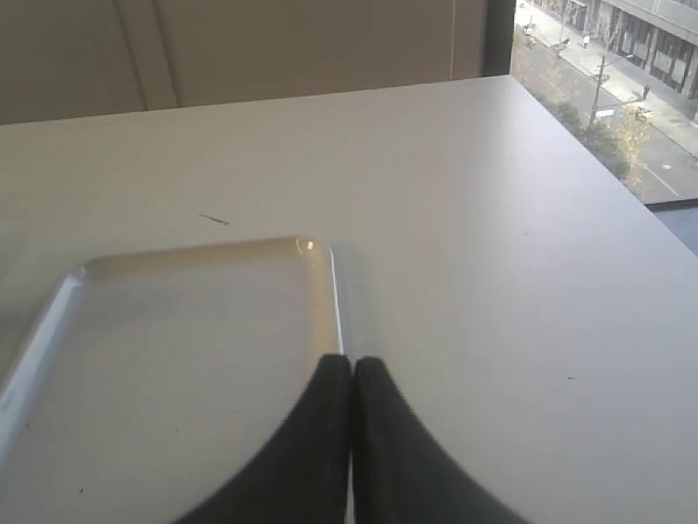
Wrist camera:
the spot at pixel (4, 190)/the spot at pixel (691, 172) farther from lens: spot at pixel (691, 172)
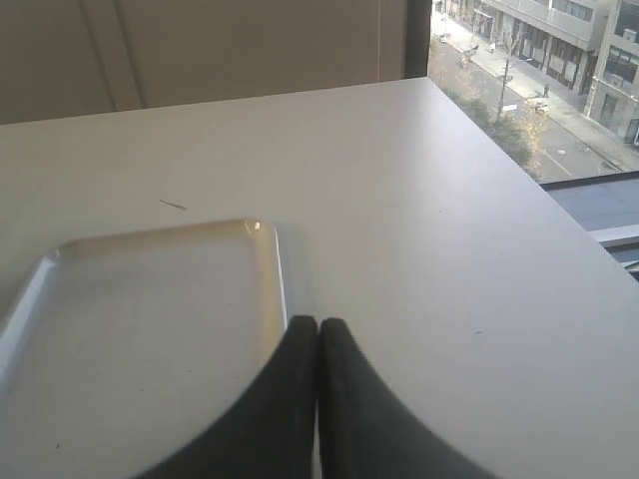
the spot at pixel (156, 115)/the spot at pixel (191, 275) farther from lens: spot at pixel (156, 115)
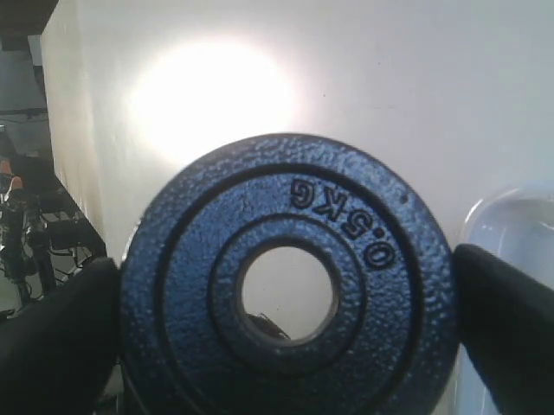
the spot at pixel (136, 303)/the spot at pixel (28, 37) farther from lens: spot at pixel (28, 37)
